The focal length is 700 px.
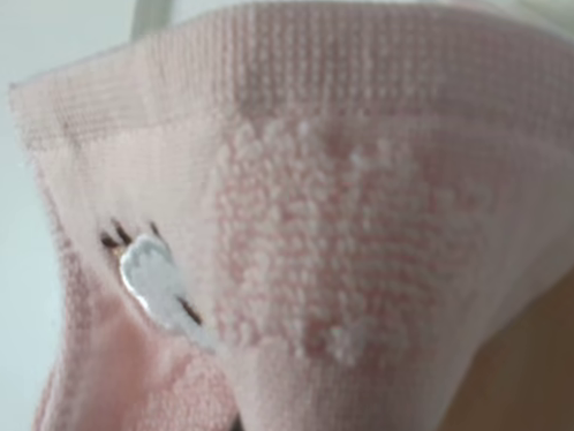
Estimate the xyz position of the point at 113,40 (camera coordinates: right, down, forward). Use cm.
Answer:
(-7.8, -7.8, 32.1)

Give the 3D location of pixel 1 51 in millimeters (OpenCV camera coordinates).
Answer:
(-154, -89, 387)

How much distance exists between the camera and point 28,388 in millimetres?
357

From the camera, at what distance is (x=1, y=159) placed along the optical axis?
1.257ft

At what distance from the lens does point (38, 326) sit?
1.158 ft

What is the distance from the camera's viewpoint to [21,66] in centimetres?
37.3

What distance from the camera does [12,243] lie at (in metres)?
0.37

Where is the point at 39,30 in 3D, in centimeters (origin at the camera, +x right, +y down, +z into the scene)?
(-12.5, -9.3, 36.3)

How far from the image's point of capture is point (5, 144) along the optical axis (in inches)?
14.99

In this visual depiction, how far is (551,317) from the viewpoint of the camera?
181 mm

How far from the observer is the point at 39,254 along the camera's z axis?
35.5cm

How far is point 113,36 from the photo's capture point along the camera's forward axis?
12.65 inches
